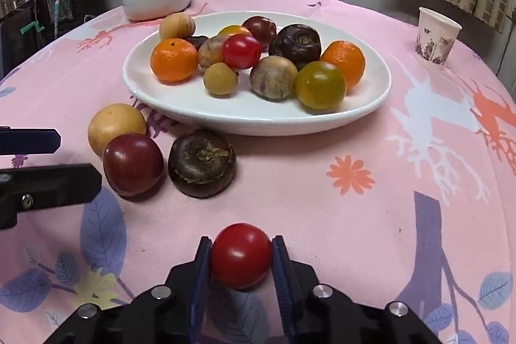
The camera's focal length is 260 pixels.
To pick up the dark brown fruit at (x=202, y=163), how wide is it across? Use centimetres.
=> 4.1 centimetres.
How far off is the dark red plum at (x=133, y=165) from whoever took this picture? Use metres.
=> 0.133 metres.
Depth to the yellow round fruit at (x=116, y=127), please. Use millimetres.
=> 156 millimetres.
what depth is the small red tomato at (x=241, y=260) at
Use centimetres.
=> 10.6 centimetres.
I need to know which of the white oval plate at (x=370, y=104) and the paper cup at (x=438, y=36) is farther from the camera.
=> The paper cup.
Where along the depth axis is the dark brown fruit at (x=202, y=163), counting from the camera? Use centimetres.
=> 14.6 centimetres.
